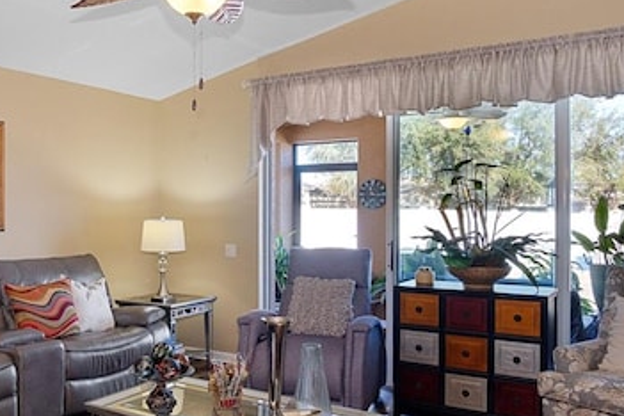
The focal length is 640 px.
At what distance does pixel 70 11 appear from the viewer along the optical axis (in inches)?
159

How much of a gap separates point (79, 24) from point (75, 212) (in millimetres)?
1593

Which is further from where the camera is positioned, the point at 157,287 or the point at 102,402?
the point at 157,287

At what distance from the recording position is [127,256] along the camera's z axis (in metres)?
5.58

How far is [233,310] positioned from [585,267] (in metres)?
2.73

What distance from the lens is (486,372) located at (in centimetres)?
400

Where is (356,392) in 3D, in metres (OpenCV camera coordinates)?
(0.26, 1.13, 3.96)

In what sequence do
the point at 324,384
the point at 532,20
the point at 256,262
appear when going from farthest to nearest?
1. the point at 256,262
2. the point at 532,20
3. the point at 324,384

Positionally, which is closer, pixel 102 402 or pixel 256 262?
pixel 102 402

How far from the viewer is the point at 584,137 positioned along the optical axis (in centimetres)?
427

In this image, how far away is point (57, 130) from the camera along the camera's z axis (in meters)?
4.91

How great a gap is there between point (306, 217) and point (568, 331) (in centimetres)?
260

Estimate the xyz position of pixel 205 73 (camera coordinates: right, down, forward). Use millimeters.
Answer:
(-921, -1153, 5392)

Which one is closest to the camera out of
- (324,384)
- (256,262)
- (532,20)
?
(324,384)

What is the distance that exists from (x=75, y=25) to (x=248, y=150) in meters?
1.72

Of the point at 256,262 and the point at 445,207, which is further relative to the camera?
the point at 256,262

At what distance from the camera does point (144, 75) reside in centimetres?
525

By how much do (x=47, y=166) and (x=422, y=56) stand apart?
295 cm

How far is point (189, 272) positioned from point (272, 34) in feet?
7.30

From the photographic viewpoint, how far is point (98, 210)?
5.28m

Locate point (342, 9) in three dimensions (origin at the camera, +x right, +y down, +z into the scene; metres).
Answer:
(0.21, -1.44, 4.64)

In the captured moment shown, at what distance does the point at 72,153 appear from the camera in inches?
198

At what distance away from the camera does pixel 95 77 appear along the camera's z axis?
503 centimetres
